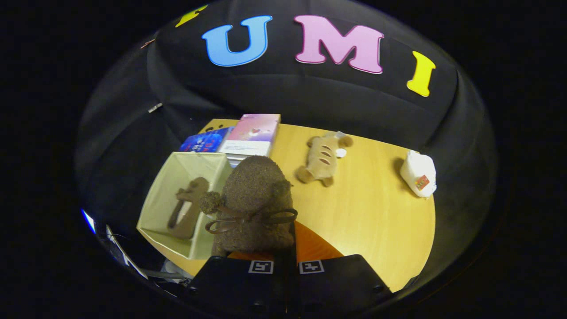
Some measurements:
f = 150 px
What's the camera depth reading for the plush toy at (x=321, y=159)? 43.1 centimeters
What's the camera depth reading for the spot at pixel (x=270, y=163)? 17.6 centimeters
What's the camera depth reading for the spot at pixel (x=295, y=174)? 47.4 centimeters
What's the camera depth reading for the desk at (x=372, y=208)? 37.9 centimeters
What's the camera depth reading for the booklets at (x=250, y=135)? 47.8 centimeters
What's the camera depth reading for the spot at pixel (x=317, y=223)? 36.4 centimeters
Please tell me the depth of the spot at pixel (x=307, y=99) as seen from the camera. 58.9 centimeters
